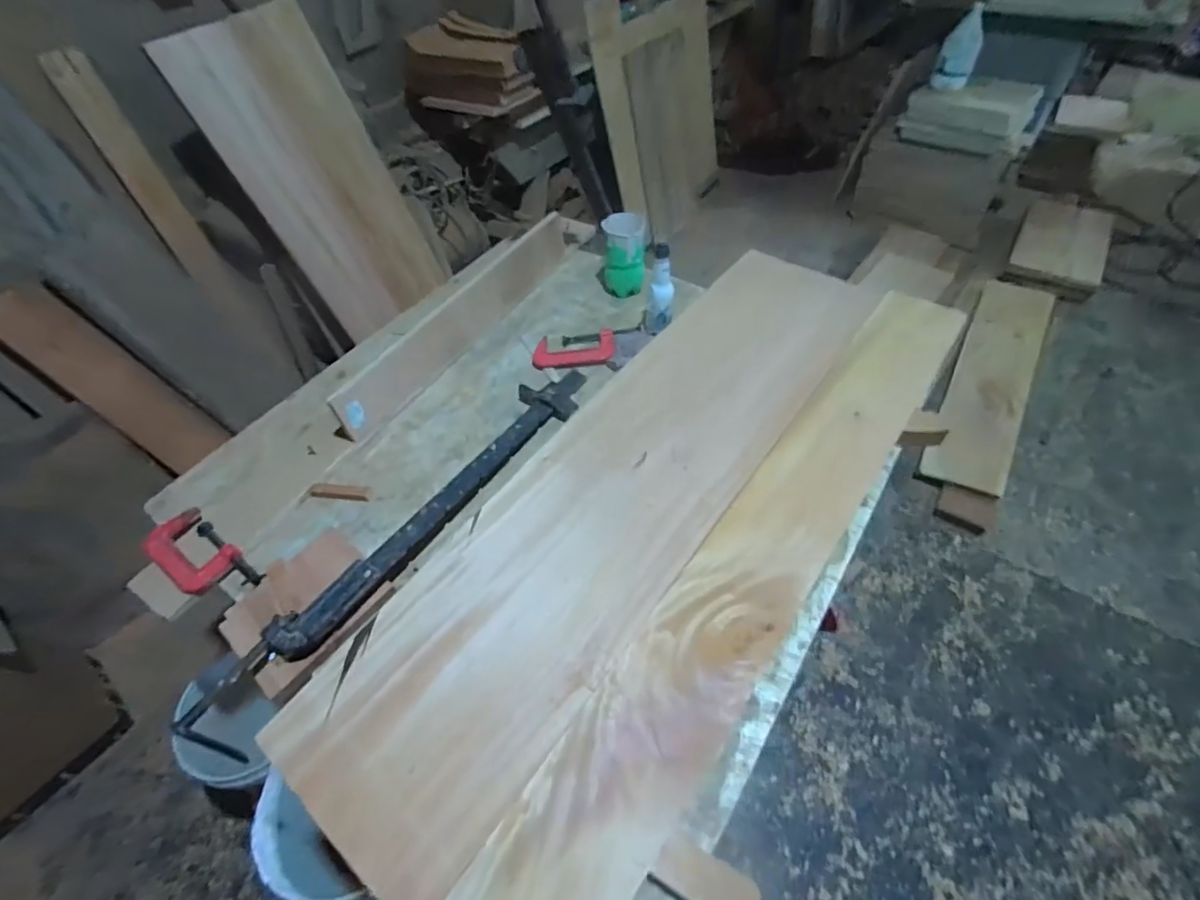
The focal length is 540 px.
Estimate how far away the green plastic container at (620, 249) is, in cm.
119.1
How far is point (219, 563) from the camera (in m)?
0.836
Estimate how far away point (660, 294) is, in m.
1.034
